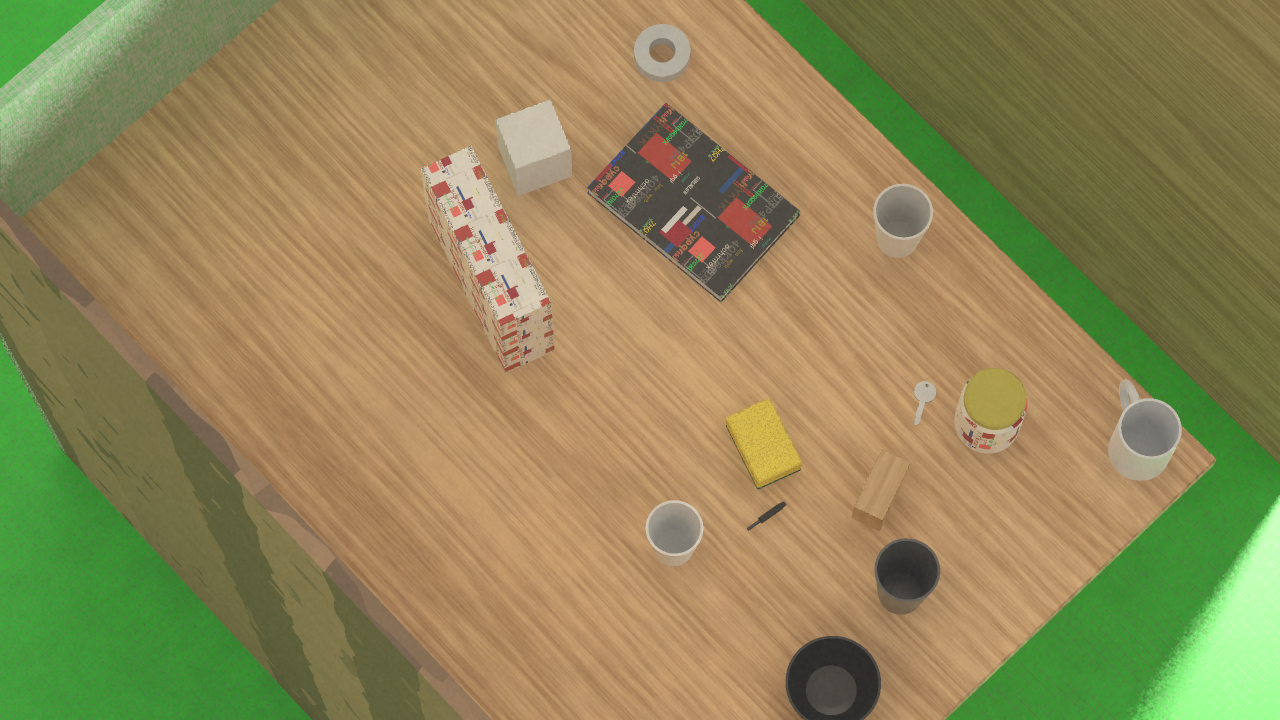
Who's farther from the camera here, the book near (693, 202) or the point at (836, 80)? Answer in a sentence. The point at (836, 80), it's more distant.
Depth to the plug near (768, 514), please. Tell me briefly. 4.10 m from the camera.
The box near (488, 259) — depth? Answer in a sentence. It's 4.01 m away.
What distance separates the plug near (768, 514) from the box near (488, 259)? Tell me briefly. About 0.44 m, straight-line.
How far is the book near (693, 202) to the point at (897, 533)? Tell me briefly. approx 0.46 m
